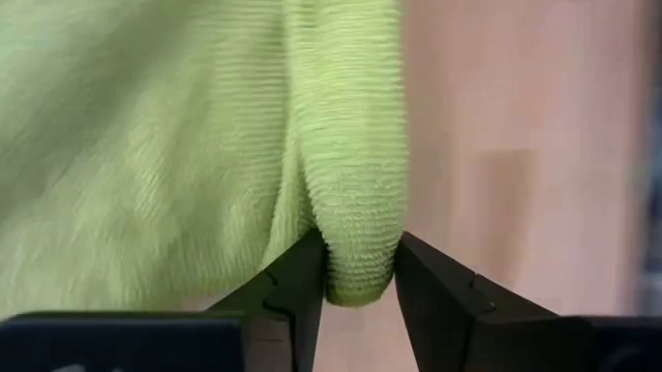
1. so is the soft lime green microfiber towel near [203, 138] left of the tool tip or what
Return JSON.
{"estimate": true}
